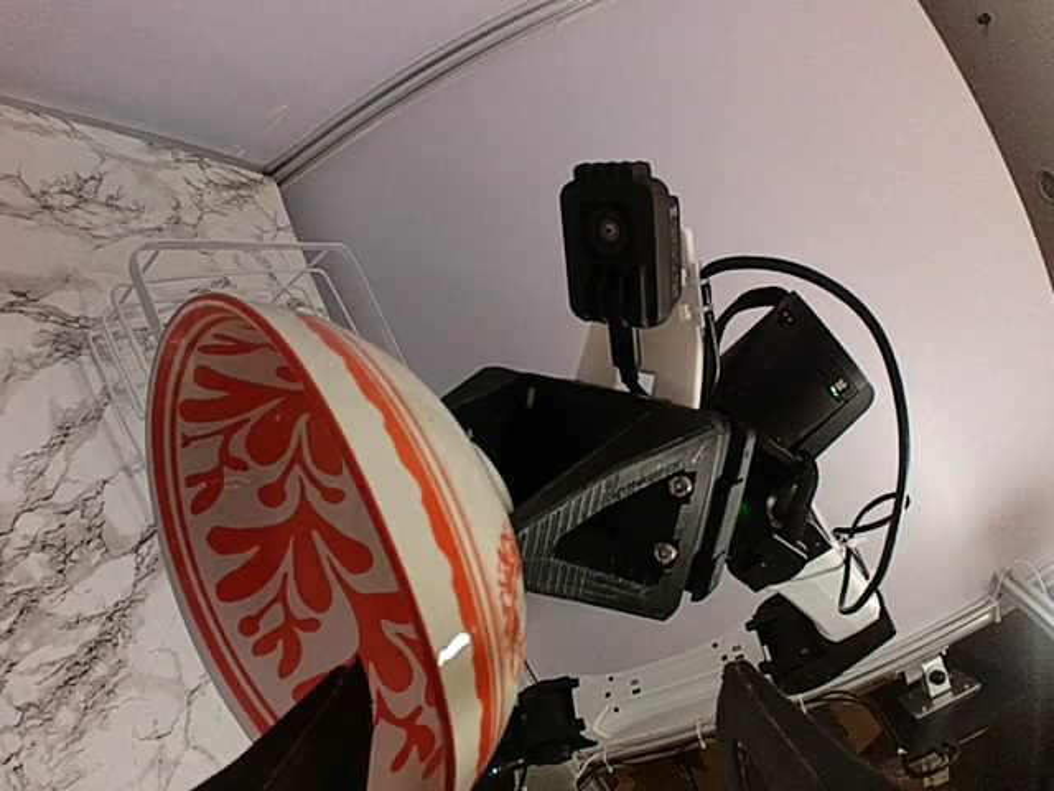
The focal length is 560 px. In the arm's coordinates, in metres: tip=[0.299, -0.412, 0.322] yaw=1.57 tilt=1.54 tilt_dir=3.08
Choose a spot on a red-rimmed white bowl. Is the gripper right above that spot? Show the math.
Red-rimmed white bowl: pixel (335, 528)
Going straight down, the gripper lands at: (13, 747)
Error right in the image ≈ -0.027 m (measured in the arm's xy plane; from this camera angle, the point appears right of the landing spot)
Error up in the image ≈ 0.042 m
Image right, in the arm's axes = (cos(yaw), sin(yaw)) = (cos(1.57), sin(1.57)) = (0.001, 1.000)
Image up, in the arm's axes = (-sin(yaw), cos(yaw)) = (-1.000, 0.001)
Move = error right × image right + error up × image up = -0.027 × (0.001, 1.000) + 0.042 × (-1.000, 0.001) = (-0.042, -0.027) m
Goal = tip + move = (0.299, -0.412) + (-0.042, -0.027) = (0.257, -0.439) m
Length of the move = √((-0.042)² + (-0.027)²) = 0.050 m
Lined up (within 0.02 m)? 0.050 ≥ 0.02, so no
